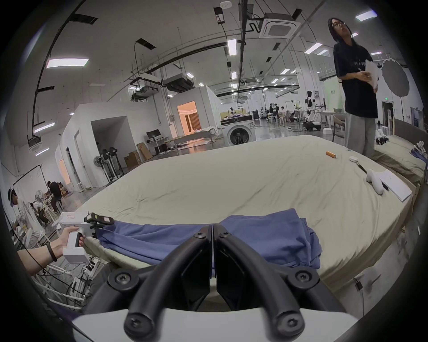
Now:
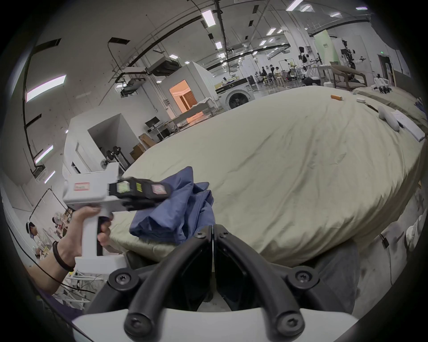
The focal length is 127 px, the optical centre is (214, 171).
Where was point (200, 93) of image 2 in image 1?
[205, 118]
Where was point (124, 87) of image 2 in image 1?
[137, 91]
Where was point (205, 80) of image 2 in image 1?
[212, 106]
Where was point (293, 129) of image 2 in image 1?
[282, 187]
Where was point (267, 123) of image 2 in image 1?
[261, 173]
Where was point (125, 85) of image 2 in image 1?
[138, 89]
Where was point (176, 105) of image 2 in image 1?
[180, 124]
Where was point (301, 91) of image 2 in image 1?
[299, 142]
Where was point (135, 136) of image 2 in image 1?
[134, 143]
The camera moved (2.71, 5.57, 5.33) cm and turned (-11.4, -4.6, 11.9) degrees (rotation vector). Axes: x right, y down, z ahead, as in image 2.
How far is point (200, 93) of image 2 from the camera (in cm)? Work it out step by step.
Match in image 1: (205, 118)
Lens distortion: too large to triangulate
Depth ≈ 616.7 cm
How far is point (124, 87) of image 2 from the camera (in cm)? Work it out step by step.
Match in image 1: (137, 91)
Lens distortion: too large to triangulate
Depth ≈ 430.9 cm
